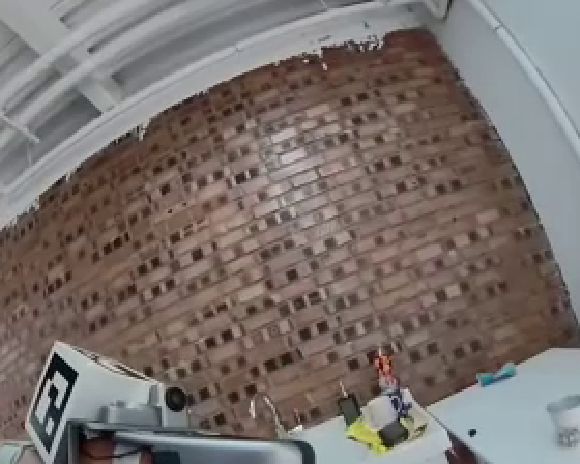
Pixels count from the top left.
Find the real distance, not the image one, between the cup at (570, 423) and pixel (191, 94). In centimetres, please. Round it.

194 cm

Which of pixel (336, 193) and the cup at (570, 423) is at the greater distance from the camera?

pixel (336, 193)

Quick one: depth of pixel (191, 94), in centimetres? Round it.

167 cm

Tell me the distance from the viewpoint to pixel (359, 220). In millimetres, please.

1292 mm

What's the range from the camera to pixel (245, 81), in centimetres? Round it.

165 cm

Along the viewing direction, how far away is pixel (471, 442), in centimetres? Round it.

53 cm

